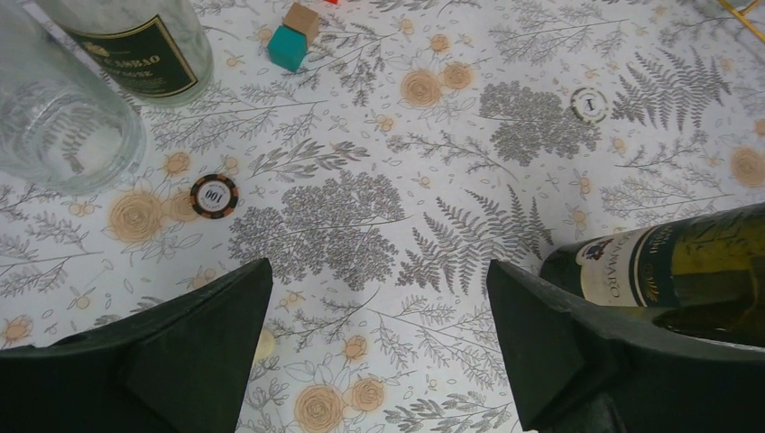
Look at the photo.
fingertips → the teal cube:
26.8 cm
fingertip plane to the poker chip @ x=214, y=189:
15.1 cm
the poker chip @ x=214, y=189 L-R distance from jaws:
Left: 14.4 cm
